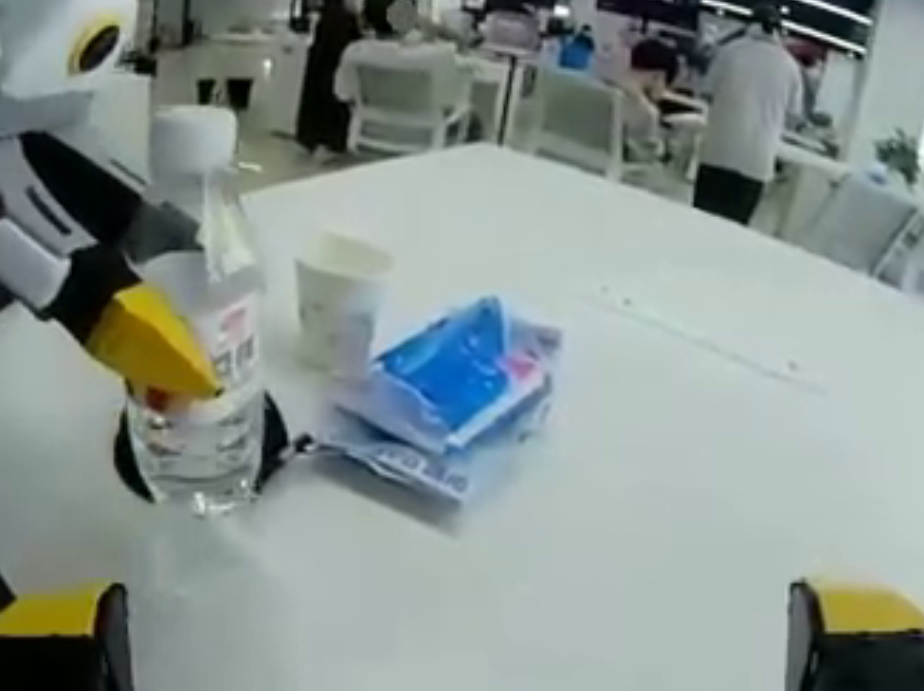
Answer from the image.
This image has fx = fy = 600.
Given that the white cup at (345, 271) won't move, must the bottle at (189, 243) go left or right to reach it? Right
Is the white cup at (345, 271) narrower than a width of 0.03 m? No
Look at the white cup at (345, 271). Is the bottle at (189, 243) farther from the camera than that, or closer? Closer
